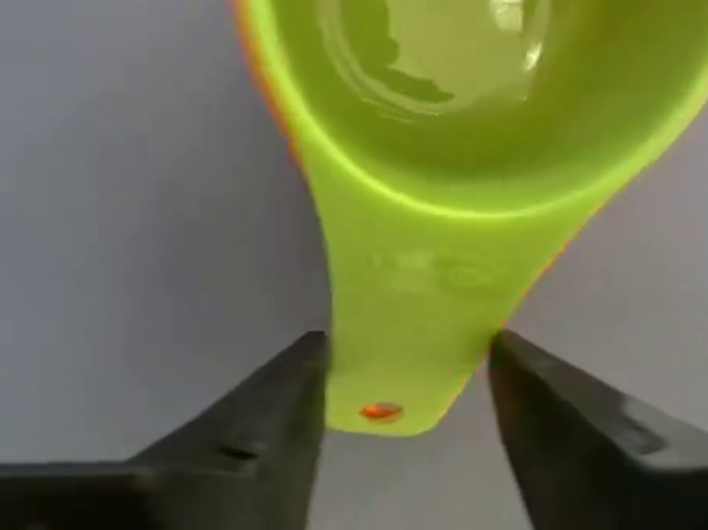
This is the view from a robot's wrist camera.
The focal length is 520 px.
find the forward offset of the green cup at pixel (478, 85) from the fingertips along the gripper's pointing direction
(in cm) Reply in plain English.
The along-axis distance from the fingertips to the green cup at pixel (478, 85) works out to 1.2 centimetres.
Does the extended centerline of the gripper come within 3 centimetres of the green cup at pixel (478, 85)? Return a boolean.
False
